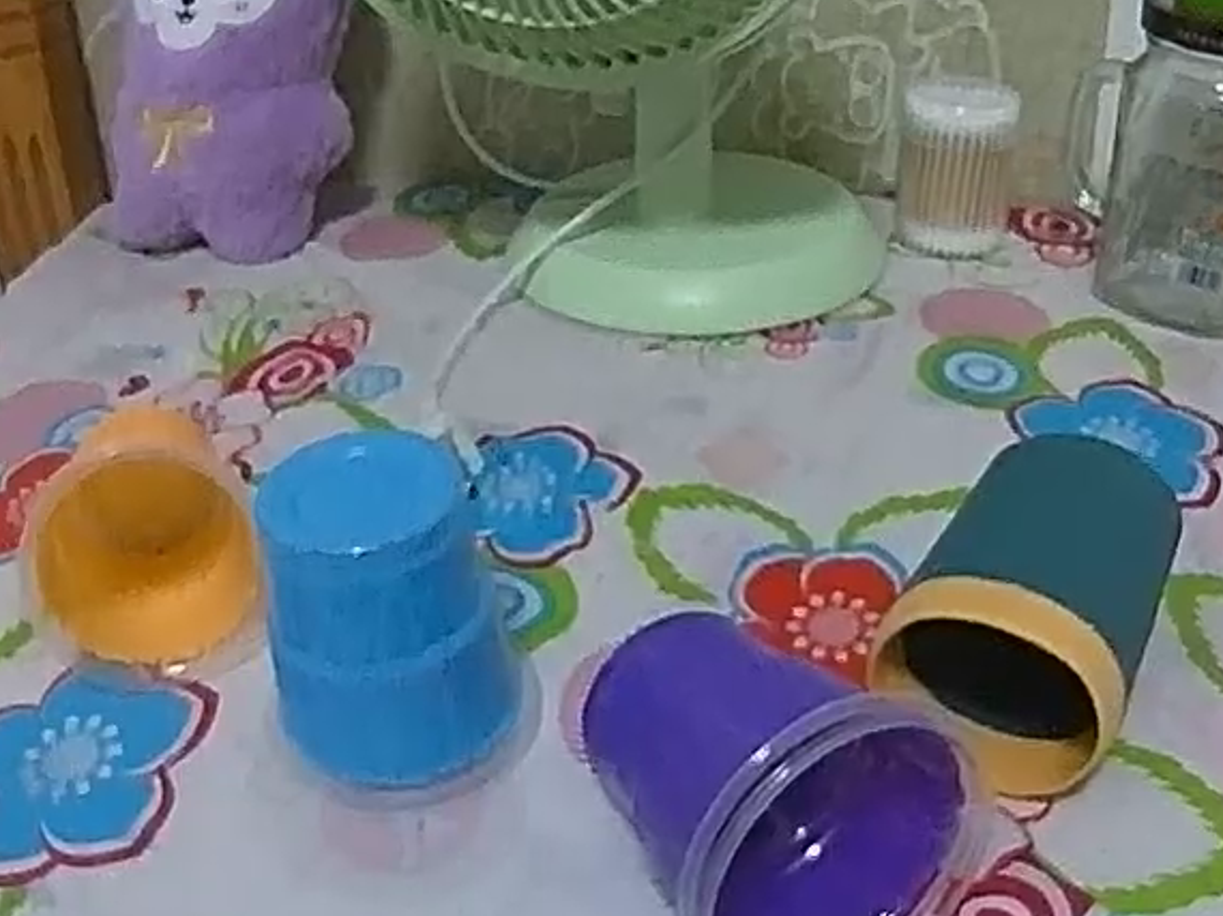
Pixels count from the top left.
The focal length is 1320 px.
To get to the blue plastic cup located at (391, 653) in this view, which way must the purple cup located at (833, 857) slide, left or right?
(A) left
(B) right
(A)
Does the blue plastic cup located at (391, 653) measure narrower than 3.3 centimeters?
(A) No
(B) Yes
(A)
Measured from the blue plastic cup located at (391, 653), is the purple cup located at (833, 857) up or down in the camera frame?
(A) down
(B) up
(A)
